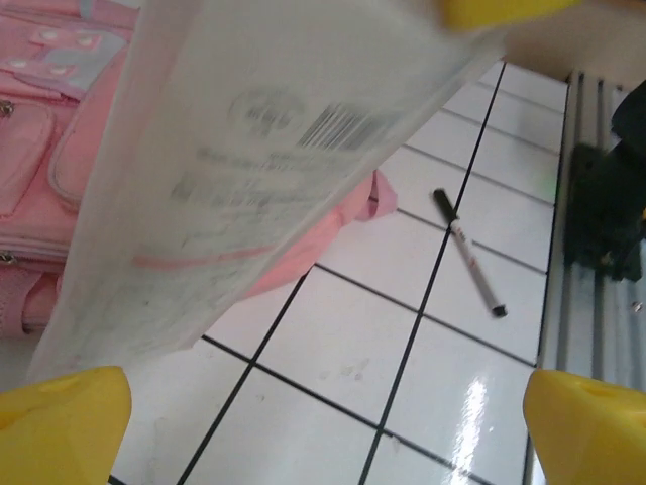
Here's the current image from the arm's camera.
Q1. Where, right or left, would the pink backpack seen at (64, 47) be in a top-bottom flipped copy of the picture?
A1. left

Q2. If one sentence says the grey reflective strip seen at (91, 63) is not left of centre and another says the grey reflective strip is not right of centre, which sentence is wrong, the second or the first?
A2. the first

Q3. To slide the grey reflective strip toward the centre of the photo, which side of it should I push, right or left?
A3. left

